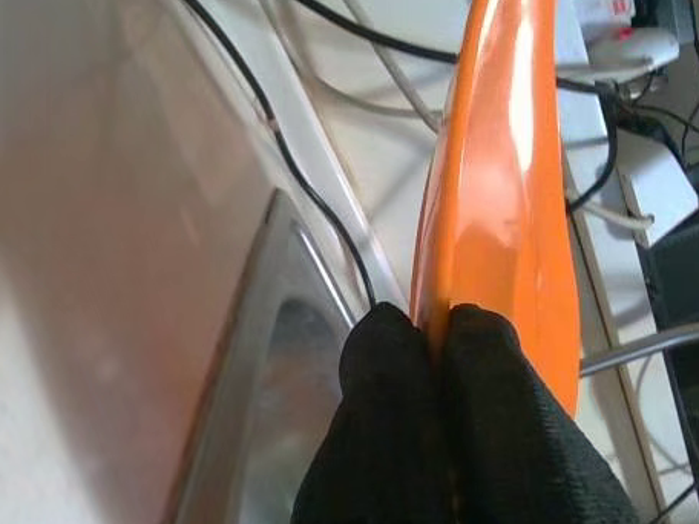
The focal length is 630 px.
point (95, 58) z-depth: 25.3 cm.
point-to-point distance point (673, 412)–point (111, 80): 56.8 cm.
point (601, 3) camera range: 49.9 cm.
farther target (point (111, 80), point (618, 242)): Point (618, 242).
point (5, 432) depth from viewpoint: 13.3 cm.
distance from camera to point (673, 412): 58.0 cm.
depth of point (630, 362): 56.5 cm.
